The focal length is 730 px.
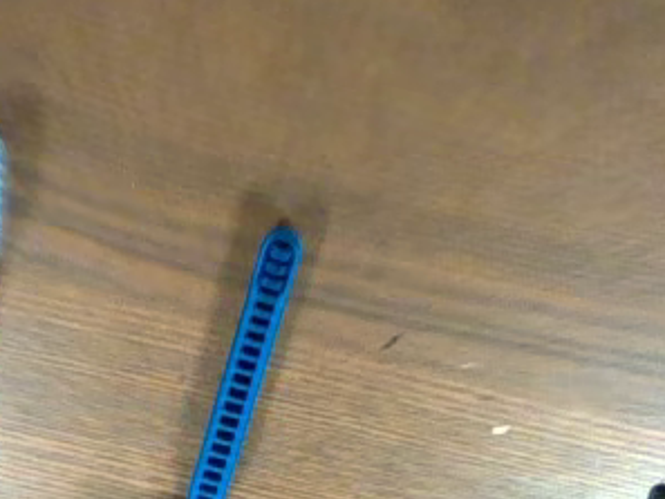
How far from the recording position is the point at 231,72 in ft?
0.640

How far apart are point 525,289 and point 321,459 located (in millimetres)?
78

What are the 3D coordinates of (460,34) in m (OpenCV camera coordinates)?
(0.033, -0.057, 0.196)

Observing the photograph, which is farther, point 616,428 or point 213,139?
point 616,428

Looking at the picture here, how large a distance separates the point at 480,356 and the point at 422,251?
3.6 centimetres

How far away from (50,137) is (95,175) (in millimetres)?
16

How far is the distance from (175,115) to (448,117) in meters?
0.074

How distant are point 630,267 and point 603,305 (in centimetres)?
1.3

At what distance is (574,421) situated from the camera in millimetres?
217

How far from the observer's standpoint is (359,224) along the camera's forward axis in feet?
0.669

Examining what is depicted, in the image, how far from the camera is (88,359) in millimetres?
208

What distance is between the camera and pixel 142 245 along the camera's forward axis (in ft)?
0.665

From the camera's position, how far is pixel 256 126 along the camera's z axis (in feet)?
0.649

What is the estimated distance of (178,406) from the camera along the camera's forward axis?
21.2 centimetres

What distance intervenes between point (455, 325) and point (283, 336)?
0.050m

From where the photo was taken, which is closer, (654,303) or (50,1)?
(50,1)

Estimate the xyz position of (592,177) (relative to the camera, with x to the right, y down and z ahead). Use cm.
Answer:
(7.1, -1.9, 20.4)

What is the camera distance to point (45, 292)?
0.669ft

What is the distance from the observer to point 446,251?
0.206 m

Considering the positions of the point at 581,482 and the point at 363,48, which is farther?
the point at 581,482

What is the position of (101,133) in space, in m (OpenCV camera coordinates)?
(-0.063, -0.032, 0.197)
